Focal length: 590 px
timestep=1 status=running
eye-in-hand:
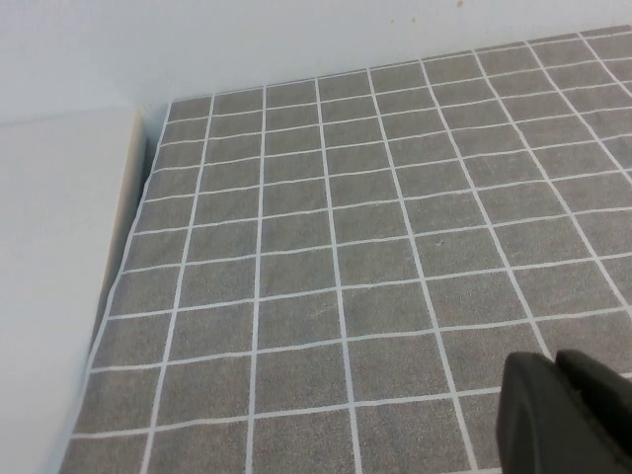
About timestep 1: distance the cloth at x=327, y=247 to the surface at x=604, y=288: 164 mm
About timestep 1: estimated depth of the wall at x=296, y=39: 552 mm
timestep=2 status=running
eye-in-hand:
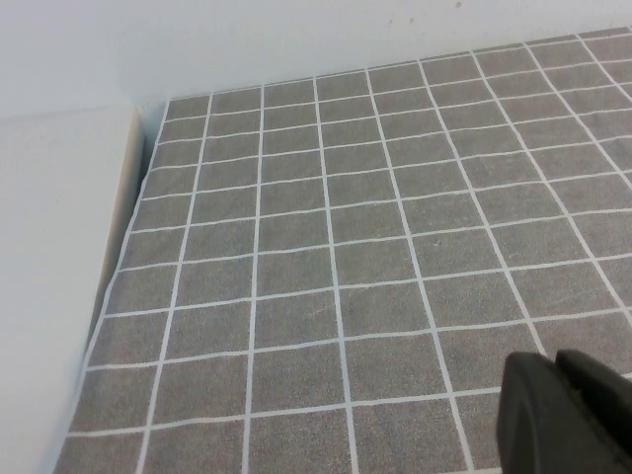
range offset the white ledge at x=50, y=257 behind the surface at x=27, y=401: 93 mm
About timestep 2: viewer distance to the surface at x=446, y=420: 283 mm
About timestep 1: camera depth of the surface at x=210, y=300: 365 mm
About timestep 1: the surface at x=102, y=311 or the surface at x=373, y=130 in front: The surface at x=102, y=311
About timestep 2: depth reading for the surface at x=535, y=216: 386 mm
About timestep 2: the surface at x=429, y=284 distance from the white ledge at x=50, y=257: 257 mm
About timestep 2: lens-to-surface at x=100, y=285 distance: 387 mm
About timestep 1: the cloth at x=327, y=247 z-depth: 389 mm
